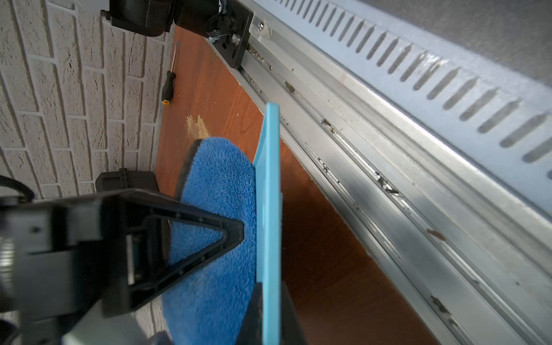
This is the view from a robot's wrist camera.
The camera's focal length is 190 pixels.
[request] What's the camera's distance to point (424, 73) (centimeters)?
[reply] 12.3 centimeters.
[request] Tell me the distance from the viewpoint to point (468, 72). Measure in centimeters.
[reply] 10.9 centimeters.
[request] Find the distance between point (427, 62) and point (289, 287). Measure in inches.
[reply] 9.2 inches.
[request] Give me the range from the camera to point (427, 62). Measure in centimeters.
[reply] 12.2 centimeters.
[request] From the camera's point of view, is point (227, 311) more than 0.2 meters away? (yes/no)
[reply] No.
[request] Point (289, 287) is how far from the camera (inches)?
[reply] 9.1 inches.
